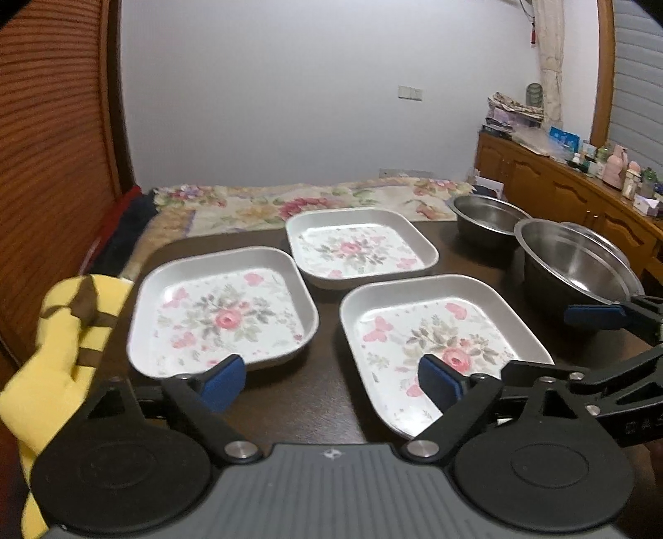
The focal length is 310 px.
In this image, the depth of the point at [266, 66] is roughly 144.9 cm.
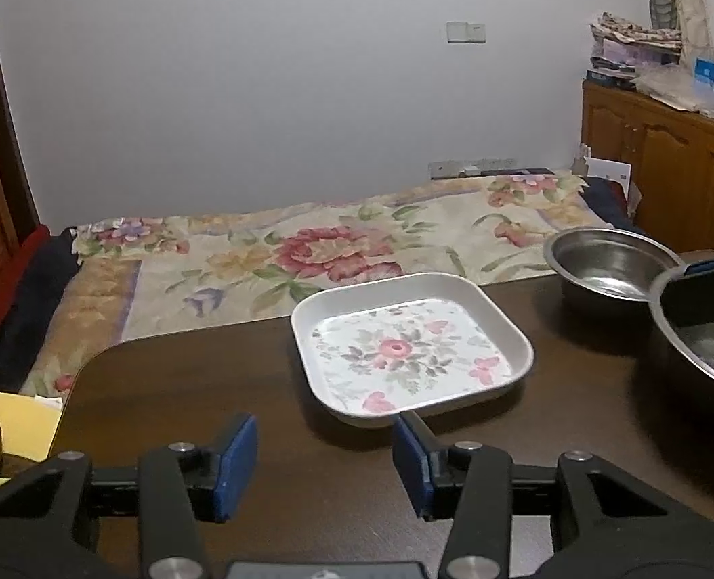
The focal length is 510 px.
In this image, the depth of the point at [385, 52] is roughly 182.0 cm.
